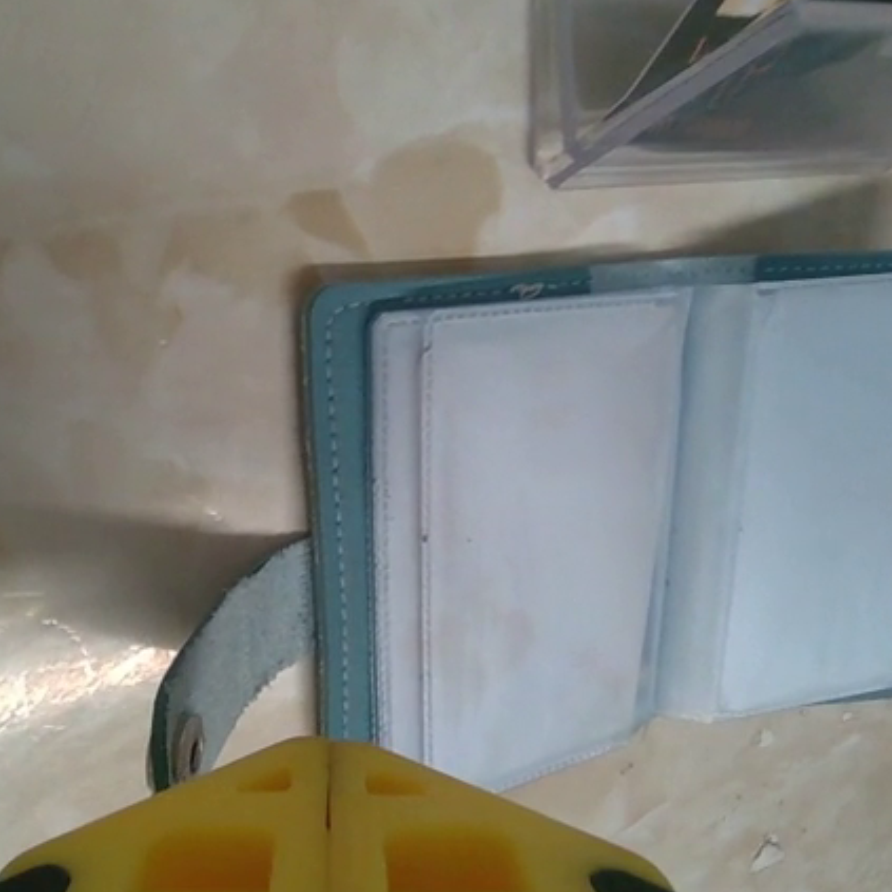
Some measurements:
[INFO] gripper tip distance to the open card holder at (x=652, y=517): 100 millimetres
